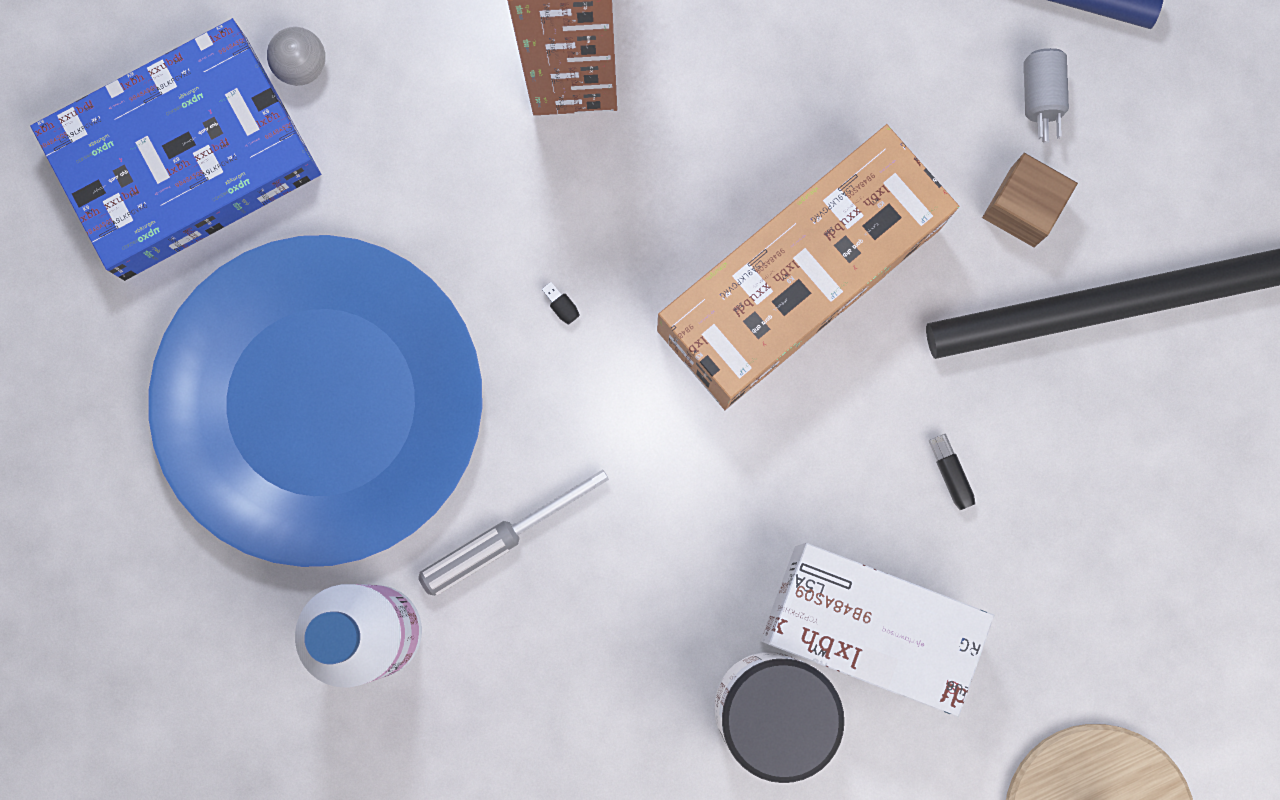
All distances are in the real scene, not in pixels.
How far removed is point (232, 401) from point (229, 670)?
18.1 centimetres

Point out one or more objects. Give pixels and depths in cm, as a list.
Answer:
- can (779,717): 95.8 cm
- block (1030,200): 106.6 cm

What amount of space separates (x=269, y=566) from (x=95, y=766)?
0.17 m

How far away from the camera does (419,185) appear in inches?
43.71

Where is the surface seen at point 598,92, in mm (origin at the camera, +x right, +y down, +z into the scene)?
(-28, -207, 1072)

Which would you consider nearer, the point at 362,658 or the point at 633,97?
the point at 362,658

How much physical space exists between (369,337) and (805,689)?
382mm

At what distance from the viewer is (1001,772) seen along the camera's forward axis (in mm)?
1062

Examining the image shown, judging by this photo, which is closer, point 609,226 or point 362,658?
point 362,658

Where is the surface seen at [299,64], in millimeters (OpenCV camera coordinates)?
(-231, -228, 1084)

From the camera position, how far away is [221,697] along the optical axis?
1068mm

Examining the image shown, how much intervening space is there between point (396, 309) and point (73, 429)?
0.23 metres

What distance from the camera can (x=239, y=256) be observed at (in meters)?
1.08

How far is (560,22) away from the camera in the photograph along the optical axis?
937 mm

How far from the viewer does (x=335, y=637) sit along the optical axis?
0.92 metres

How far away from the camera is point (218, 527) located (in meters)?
1.06

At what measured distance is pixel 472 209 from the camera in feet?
3.63
